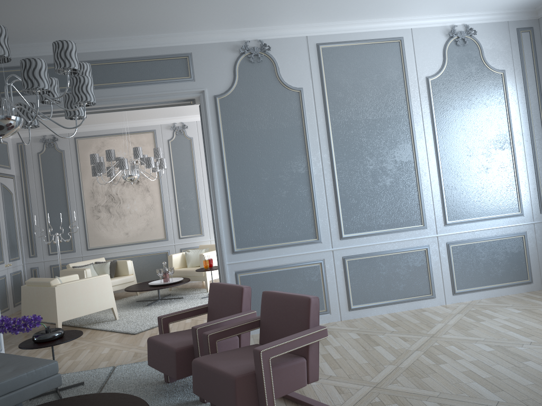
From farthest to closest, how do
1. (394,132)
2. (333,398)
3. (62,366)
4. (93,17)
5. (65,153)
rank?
(65,153) > (394,132) > (62,366) > (93,17) > (333,398)

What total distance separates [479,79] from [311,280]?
2544mm

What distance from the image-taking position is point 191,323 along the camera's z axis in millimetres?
4926

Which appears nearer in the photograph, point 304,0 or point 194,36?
point 304,0

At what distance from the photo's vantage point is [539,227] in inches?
181

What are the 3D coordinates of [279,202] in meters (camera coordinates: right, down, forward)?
(0.08, 0.07, 4.29)

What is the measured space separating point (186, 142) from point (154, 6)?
14.1ft

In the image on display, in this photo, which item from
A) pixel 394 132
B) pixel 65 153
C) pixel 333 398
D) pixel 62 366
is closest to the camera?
pixel 333 398

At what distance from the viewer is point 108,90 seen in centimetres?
413

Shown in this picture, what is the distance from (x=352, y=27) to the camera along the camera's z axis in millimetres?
4410

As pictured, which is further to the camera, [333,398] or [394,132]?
[394,132]

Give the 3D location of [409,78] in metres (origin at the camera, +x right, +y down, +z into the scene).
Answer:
(1.32, -1.11, 4.48)

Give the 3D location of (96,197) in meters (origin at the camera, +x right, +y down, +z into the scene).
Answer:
(-2.82, 0.05, 7.59)

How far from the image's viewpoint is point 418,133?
14.7 feet

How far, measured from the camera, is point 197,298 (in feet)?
20.3

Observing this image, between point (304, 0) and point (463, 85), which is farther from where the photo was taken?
point (463, 85)

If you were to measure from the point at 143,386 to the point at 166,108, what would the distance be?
184 inches

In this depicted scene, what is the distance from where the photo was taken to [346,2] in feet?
12.8

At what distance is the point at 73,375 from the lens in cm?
363

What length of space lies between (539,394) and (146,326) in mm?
3727

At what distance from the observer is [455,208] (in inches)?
177

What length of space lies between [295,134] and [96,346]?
9.01 ft

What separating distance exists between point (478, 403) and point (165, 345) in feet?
5.90
